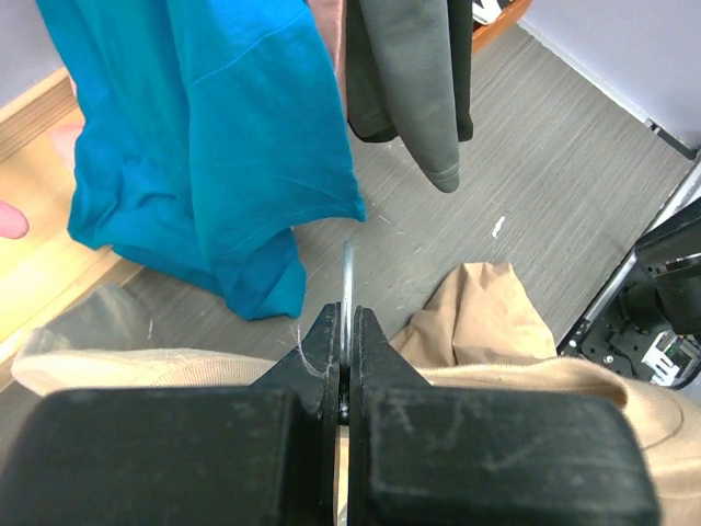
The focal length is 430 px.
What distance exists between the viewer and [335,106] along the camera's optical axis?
19.8 centimetres

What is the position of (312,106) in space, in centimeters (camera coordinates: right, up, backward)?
(-1.7, 7.2, -19.6)

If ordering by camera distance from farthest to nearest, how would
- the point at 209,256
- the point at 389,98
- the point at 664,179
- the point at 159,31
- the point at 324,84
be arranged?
the point at 664,179 > the point at 209,256 > the point at 389,98 > the point at 159,31 > the point at 324,84

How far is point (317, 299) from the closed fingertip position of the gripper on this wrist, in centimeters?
37.6

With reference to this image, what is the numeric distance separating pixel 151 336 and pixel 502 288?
42.6 centimetres

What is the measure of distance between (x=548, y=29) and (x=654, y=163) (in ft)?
0.842

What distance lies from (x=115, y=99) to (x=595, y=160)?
61.0 cm

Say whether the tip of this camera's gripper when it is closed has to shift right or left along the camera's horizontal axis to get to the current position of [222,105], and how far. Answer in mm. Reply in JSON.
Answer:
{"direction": "left", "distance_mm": 54}

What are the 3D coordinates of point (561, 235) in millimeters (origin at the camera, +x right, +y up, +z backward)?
(280, 40, -569)

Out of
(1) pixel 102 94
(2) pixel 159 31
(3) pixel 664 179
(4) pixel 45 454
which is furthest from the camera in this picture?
(3) pixel 664 179

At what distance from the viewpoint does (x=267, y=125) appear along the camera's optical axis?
0.667 ft

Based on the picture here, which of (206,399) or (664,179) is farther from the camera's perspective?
(664,179)

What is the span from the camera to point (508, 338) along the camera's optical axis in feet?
1.705

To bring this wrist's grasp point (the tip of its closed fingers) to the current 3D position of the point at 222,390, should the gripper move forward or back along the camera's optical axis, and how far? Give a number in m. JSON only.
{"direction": "back", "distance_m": 0.114}

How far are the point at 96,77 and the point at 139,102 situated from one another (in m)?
0.159

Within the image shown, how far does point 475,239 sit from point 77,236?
482 millimetres

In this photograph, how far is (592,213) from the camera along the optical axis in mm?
581

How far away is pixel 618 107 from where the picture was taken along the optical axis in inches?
24.65

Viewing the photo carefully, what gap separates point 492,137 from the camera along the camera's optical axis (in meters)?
0.596

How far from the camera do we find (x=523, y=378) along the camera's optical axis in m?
0.158

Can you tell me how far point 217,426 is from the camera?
3.3 cm

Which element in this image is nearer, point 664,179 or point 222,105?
point 222,105

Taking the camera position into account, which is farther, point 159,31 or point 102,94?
point 102,94

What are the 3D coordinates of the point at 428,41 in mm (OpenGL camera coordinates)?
(40, 115, -219)

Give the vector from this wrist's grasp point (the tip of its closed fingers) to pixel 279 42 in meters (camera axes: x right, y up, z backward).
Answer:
(-0.025, 0.102, -0.013)

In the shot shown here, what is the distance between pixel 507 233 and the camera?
56.3 centimetres

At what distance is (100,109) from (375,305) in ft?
1.226
